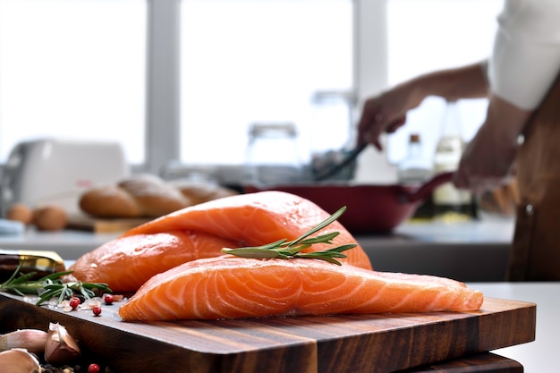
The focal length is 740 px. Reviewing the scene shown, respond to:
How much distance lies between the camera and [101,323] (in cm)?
48

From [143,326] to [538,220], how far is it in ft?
3.44

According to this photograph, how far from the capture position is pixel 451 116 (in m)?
2.07

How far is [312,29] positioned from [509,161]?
2272 millimetres

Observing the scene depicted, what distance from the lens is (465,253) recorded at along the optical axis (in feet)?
4.92

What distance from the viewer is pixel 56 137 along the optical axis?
2.50 metres

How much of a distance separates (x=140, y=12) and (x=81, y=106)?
0.53m

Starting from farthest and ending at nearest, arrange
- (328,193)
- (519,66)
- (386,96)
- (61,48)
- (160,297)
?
(61,48) → (386,96) → (328,193) → (519,66) → (160,297)

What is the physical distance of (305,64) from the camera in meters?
3.61

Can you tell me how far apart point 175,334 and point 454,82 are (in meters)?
1.32

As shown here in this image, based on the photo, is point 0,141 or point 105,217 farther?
point 0,141

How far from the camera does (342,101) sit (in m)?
2.03

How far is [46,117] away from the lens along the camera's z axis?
3.52 metres

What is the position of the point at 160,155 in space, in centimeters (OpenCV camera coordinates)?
(-57, -15, 358)

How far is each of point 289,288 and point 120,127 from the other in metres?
3.21

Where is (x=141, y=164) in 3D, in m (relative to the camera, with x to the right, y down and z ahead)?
(-0.67, -0.11, 3.61)

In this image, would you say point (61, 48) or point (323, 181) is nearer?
point (323, 181)

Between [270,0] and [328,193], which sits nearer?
[328,193]

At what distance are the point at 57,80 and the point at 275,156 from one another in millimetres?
1936

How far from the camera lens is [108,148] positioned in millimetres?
2555

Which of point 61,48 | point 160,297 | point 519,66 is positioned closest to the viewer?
point 160,297

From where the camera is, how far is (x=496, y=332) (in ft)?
1.74

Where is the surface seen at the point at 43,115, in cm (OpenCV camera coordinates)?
(-112, -33, 351)
